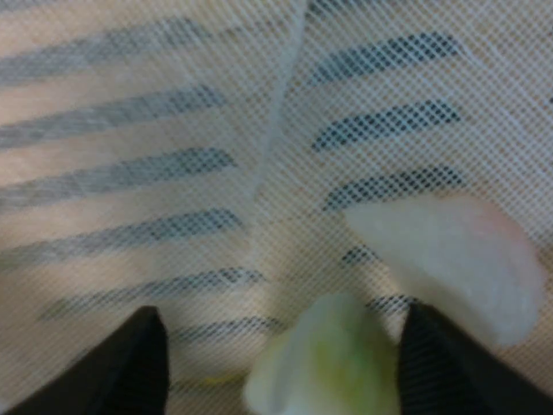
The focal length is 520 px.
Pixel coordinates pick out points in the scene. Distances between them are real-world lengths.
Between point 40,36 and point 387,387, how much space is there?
0.331ft

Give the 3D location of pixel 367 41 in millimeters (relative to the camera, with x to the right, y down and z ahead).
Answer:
(17, -32, 100)

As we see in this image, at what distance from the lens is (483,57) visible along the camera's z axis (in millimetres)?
101

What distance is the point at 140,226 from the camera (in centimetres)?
11.5

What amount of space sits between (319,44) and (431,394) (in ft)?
0.229

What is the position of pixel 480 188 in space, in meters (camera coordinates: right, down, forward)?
(0.043, -0.004, 0.109)

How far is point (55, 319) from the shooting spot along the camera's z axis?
0.401 feet

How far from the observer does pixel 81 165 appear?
0.110 meters

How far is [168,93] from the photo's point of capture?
105mm

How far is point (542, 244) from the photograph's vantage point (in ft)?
0.367

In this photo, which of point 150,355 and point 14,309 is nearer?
point 150,355

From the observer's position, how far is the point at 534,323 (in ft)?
0.381

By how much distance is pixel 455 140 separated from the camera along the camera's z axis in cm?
10.6

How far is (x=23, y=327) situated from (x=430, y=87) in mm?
106

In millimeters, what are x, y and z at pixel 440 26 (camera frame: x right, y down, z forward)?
(31, -34, 99)

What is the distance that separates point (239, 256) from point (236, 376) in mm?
32

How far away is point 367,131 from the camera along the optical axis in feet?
0.350

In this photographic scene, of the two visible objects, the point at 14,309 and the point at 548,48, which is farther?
the point at 14,309

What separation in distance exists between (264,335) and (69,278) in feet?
0.154
